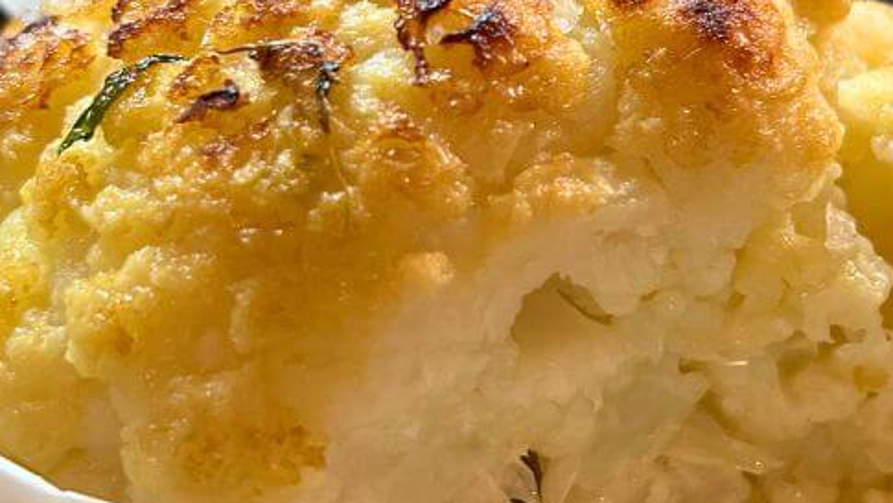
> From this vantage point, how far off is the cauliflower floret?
It's roughly 26.0 cm from the lens.
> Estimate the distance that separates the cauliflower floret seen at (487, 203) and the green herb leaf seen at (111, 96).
The distance is about 5.3 cm.
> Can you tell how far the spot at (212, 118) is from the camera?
That's 26.1 cm.
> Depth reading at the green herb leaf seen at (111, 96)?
I'd estimate 27.4 cm.
